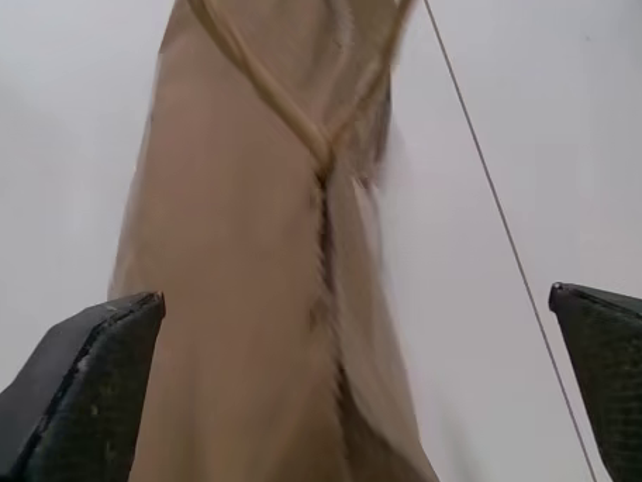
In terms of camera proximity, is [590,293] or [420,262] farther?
[420,262]

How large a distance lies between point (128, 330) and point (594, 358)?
74 millimetres

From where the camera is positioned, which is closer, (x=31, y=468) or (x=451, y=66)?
(x=31, y=468)

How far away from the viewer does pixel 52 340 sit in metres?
0.074

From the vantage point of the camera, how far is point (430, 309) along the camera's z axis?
0.765 ft

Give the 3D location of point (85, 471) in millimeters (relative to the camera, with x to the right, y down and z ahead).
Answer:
(-29, 29, 67)

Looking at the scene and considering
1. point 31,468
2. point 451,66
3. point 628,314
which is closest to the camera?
point 31,468

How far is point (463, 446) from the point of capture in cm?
20.5

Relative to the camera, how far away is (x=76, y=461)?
6.5 cm

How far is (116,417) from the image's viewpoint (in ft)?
0.253

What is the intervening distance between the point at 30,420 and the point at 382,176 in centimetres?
21.8

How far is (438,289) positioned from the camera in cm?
24.0

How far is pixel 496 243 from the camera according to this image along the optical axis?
0.264 metres

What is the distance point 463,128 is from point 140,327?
0.801 ft

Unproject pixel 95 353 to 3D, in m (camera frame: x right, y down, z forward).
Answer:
(-0.030, 0.015, 0.072)

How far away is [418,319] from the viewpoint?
0.229 m

